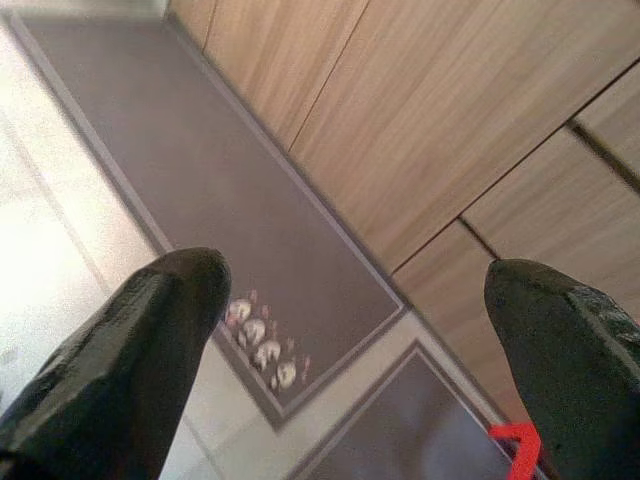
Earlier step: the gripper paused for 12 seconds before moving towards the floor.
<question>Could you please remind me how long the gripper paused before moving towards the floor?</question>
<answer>The gripper paused for 12 seconds.</answer>
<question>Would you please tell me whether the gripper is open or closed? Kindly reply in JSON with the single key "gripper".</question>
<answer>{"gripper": "open"}</answer>
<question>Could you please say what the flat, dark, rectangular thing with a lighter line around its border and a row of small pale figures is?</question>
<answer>A floor mat</answer>
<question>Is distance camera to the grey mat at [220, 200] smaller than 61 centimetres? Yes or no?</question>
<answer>no</answer>
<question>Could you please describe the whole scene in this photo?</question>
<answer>The camera looks down at a tilted angle on a pale tiled floor beside wood-grain cabinets or drawers. Two dark mats with lighter border lines lie along the base of the cabinets, and one has a row of small pale printed figures near its end. Two dark gripper fingers reach in from the lower left and right, and a red mark shows near the bottom right.</answer>
